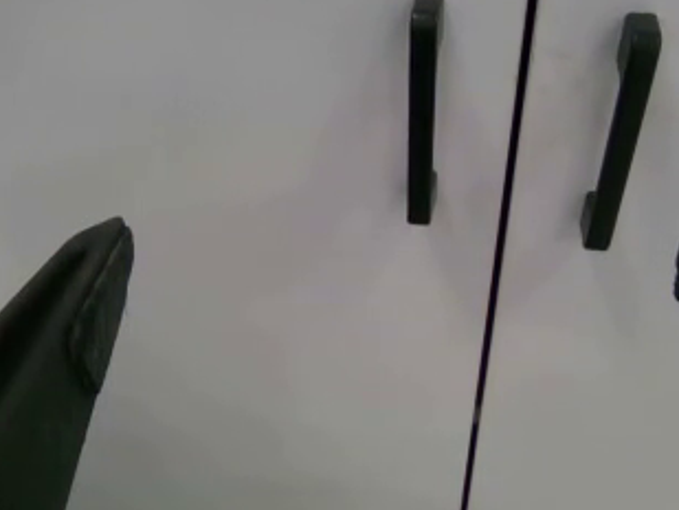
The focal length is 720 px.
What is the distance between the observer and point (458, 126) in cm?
33.2

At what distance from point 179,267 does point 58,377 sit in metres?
0.336

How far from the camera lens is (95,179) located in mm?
393

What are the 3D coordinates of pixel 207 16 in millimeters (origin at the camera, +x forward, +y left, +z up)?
(319, 58, 105)

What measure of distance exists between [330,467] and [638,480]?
219 mm

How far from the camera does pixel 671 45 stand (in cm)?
29.0

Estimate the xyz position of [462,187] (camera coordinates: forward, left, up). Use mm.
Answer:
(354, -61, 33)

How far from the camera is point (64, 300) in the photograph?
4.07 inches

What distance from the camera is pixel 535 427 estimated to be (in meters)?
0.472

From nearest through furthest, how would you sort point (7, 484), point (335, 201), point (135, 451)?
point (7, 484), point (335, 201), point (135, 451)

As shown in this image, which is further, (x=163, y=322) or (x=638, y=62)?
(x=163, y=322)

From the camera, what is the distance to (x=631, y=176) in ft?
1.097

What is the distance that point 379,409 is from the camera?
0.484 m

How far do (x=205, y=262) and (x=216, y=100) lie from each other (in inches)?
4.30

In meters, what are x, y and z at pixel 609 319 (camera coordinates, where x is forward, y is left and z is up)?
(0.396, -0.151, -0.036)

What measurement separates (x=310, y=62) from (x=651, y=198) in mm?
174

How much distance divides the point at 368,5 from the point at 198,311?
0.225 meters

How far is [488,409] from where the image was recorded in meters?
0.468

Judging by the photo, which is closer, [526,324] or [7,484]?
[7,484]

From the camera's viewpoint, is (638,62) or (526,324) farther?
(526,324)

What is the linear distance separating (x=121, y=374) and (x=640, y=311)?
1.115 ft

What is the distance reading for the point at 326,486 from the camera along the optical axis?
55.8cm

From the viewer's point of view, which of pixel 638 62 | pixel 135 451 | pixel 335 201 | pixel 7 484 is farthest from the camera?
pixel 135 451
